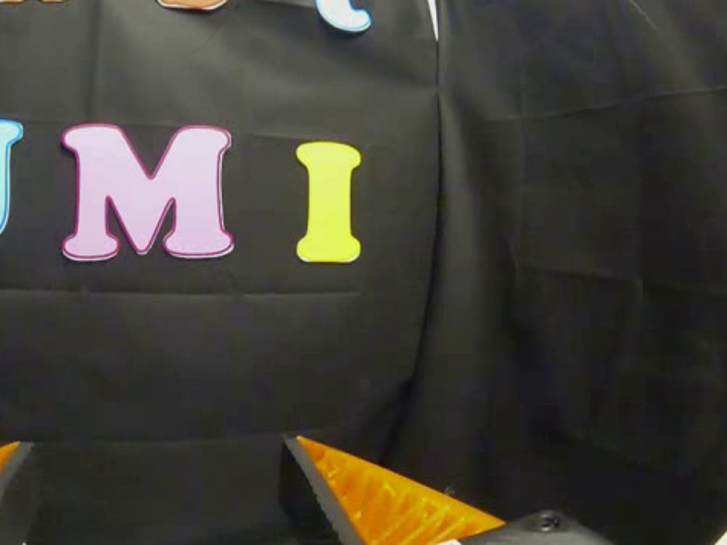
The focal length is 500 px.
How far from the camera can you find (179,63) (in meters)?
0.96

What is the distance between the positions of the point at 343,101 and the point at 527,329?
2.420ft

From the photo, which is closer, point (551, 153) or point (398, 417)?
point (551, 153)

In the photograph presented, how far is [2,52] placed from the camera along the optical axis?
754 mm

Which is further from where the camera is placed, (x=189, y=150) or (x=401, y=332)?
(x=401, y=332)

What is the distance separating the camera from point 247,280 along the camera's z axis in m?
1.03

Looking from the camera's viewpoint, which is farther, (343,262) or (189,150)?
(343,262)

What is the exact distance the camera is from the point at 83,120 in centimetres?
85.4

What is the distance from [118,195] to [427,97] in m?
0.85

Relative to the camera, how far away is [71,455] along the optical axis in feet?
2.81

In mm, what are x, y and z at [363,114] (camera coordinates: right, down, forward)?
(20, -434, 1180)

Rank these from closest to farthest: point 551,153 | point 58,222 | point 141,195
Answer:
point 58,222
point 141,195
point 551,153

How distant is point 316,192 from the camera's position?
1113 millimetres

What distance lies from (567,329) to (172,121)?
97.9 centimetres

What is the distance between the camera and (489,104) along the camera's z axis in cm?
117.7

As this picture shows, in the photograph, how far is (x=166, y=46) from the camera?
0.94m

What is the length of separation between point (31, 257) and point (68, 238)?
87mm

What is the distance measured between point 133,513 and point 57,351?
0.49m

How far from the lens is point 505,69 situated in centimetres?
112.7

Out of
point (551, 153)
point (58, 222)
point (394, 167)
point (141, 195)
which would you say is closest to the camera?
point (58, 222)

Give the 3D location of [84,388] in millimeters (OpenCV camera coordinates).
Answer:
(-531, 278, 860)

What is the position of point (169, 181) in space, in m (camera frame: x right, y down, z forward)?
(-0.388, -0.214, 0.946)

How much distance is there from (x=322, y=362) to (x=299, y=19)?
949 mm
